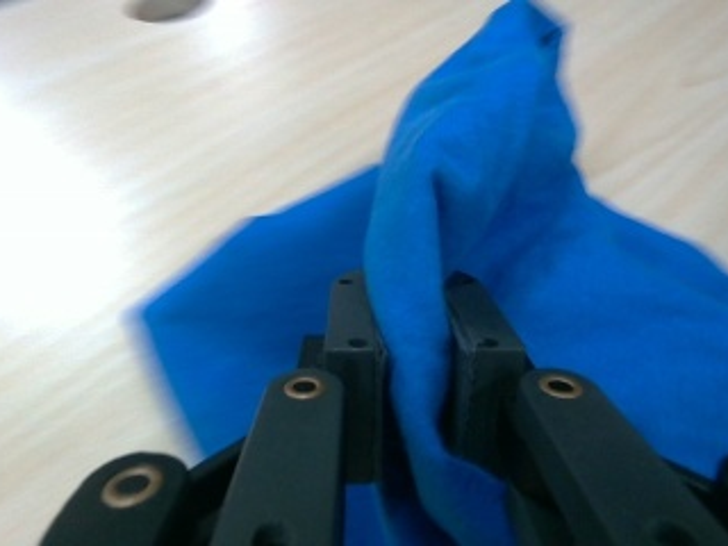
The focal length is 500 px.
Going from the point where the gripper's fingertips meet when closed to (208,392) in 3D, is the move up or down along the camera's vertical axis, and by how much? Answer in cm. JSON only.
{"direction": "down", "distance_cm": 2.3}

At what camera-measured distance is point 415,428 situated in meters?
0.081

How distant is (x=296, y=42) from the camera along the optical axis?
266 millimetres

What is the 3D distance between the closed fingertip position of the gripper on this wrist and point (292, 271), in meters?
0.048

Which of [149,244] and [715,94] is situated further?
[715,94]

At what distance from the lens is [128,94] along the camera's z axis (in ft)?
0.791

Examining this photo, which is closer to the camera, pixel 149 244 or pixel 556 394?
pixel 556 394

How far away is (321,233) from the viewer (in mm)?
160

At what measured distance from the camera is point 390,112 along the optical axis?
224mm

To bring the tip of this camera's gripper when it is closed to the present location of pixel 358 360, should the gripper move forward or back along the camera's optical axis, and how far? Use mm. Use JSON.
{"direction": "back", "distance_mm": 35}

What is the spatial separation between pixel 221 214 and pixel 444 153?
114mm

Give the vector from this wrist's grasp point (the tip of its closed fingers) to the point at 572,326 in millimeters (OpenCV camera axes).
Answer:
(49, 7, 23)

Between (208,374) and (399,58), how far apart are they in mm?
193

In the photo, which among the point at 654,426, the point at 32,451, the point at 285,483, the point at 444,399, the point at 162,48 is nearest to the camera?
the point at 285,483

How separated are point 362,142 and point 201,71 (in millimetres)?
103

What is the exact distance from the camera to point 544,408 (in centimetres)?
6.5

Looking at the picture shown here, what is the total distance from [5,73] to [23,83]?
1.7 cm

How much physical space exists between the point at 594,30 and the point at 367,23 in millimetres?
122

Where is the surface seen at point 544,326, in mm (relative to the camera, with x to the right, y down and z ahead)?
(51, 15, 138)

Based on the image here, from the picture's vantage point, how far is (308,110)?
0.227 meters

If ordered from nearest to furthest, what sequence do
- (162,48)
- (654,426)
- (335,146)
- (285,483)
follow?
(285,483) → (654,426) → (335,146) → (162,48)

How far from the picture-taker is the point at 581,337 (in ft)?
0.438

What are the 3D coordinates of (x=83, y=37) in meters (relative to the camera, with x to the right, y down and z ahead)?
(-0.160, -0.134, 0.279)

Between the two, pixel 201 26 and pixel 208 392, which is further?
pixel 201 26

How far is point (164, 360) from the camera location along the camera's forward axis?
5.50 inches

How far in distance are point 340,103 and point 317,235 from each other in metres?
0.097

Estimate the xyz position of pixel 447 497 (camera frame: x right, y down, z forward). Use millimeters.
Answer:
(13, 36, 78)
